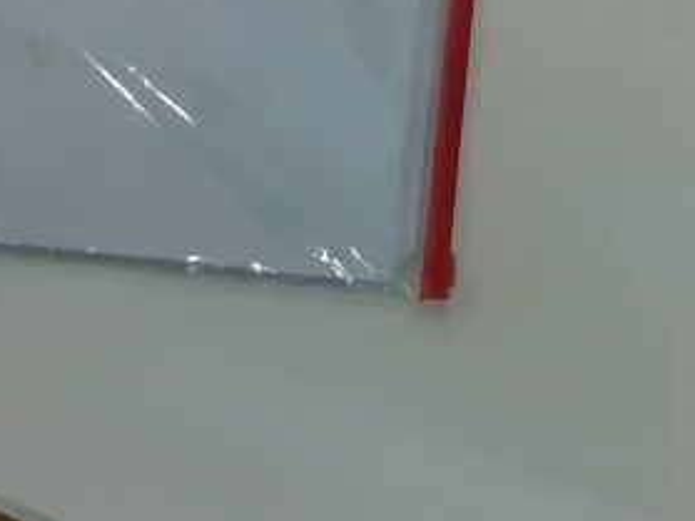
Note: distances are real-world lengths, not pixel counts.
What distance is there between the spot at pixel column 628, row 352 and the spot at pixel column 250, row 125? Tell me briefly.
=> ~15.2 cm
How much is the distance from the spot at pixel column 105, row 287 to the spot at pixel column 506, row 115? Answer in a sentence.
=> It comes to 15.1 cm.
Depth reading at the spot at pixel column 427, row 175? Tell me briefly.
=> About 52.1 cm.
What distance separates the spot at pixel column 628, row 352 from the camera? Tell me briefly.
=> About 49.2 cm.
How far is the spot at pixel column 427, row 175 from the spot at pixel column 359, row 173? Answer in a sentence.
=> The distance is about 2.3 cm.
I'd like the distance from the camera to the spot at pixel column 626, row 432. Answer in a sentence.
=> I'd estimate 48.0 cm.
